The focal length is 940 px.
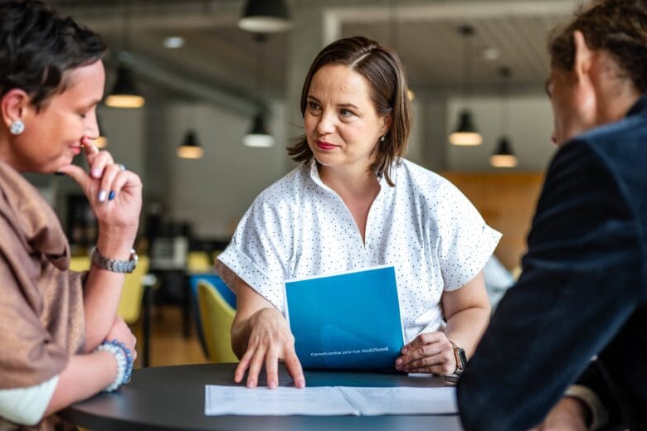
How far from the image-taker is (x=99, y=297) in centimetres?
164

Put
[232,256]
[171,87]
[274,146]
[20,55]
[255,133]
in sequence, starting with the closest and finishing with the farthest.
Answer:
[20,55]
[232,256]
[255,133]
[171,87]
[274,146]

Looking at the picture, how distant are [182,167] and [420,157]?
5.08m

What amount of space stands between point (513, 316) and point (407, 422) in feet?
0.84

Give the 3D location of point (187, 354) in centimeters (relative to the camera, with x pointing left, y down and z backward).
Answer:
(130, 132, -898)

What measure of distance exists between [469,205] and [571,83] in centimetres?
96

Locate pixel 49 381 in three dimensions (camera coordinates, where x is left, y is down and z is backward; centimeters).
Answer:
(40, 24, -138)

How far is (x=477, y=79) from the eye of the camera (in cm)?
1662

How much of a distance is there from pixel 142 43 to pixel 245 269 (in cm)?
1214

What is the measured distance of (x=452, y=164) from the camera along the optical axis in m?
18.4

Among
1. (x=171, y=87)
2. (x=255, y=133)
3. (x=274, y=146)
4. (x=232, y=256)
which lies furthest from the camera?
(x=274, y=146)

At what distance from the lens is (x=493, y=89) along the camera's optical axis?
17.3 m

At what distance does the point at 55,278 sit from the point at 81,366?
0.16 metres

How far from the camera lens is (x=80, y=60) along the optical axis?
1520 millimetres

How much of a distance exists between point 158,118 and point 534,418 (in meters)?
19.0

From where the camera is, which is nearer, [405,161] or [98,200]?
[98,200]

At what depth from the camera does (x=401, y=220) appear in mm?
2251

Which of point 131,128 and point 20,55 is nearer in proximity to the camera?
point 20,55

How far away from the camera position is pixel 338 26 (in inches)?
435

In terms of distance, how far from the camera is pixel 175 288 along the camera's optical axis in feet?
38.7

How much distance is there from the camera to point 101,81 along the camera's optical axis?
1.58m

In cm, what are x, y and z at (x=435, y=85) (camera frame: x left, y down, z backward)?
(-207, -239, -1739)

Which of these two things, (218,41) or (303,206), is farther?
(218,41)
